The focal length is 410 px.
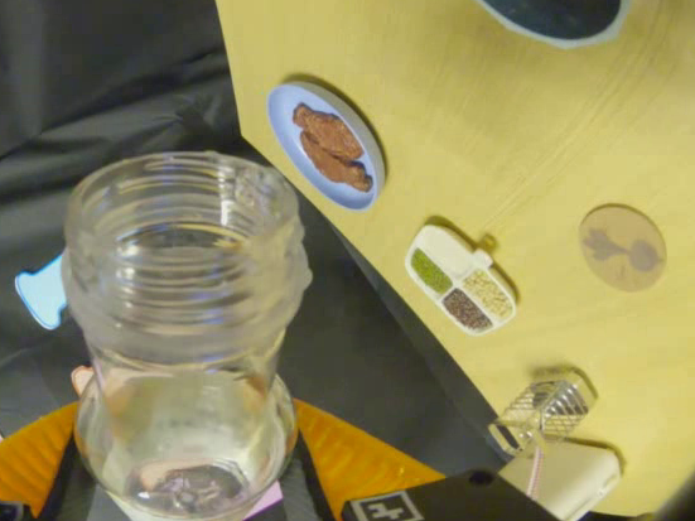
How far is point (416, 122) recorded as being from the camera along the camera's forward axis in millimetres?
376

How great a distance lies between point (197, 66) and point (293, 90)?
2.214 feet

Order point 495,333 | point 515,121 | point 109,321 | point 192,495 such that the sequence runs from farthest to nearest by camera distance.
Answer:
point 495,333 > point 515,121 > point 192,495 > point 109,321

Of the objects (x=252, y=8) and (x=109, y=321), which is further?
(x=252, y=8)

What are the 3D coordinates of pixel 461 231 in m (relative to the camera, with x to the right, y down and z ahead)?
(0.125, -0.033, 0.437)

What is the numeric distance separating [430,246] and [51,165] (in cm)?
94.3

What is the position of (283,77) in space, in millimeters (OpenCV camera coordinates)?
(-68, -275, 495)

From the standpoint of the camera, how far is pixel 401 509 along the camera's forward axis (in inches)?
3.04

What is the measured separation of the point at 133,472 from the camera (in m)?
0.087

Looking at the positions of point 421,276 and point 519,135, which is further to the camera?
point 421,276

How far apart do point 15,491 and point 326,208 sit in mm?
647

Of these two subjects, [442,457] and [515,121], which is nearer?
[515,121]

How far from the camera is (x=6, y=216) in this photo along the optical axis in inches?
30.67

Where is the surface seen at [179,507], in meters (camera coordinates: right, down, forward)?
(-0.039, 0.082, 0.091)

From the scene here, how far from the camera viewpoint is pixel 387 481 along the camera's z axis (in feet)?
0.317

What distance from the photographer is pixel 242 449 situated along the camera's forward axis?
0.097 meters

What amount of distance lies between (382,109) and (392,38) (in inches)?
3.81

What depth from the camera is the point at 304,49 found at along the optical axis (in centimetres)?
41.6

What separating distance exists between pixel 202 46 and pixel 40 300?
86.8 cm

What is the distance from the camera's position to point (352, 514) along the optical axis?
76mm

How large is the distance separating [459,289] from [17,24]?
3.227 feet

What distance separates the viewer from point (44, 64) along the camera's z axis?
65.5 centimetres

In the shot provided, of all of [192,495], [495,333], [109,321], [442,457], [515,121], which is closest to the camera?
[109,321]
